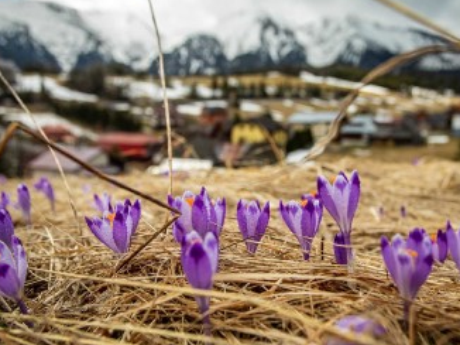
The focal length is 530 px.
Determine the physical width of the purple crocus flower at 201,266. (Unit: cm)
Approx. 2.6 cm
camera to the purple crocus flower at 201,266 distance pls
(Unit: cm)
Approx. 39.7 cm
